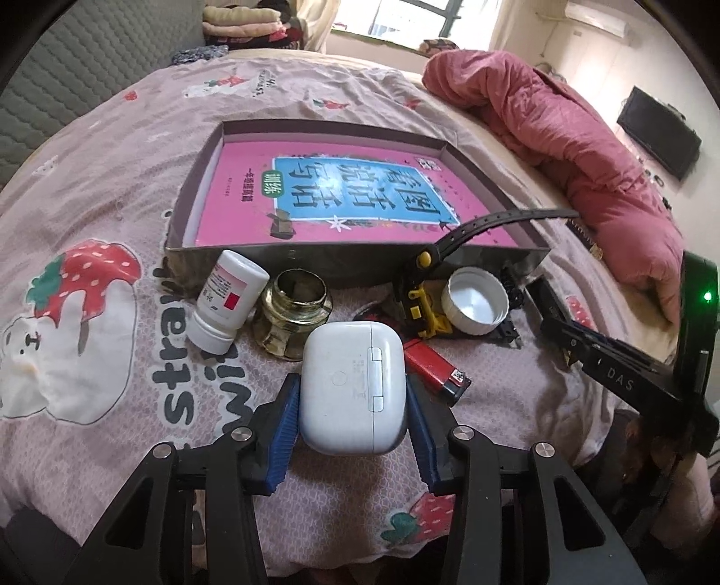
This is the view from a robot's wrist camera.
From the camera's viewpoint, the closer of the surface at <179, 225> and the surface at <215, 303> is the surface at <215, 303>.
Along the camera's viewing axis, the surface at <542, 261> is 0.23 metres out.
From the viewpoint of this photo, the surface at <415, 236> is 0.22 metres away.
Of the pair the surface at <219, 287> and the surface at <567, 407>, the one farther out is the surface at <567, 407>.
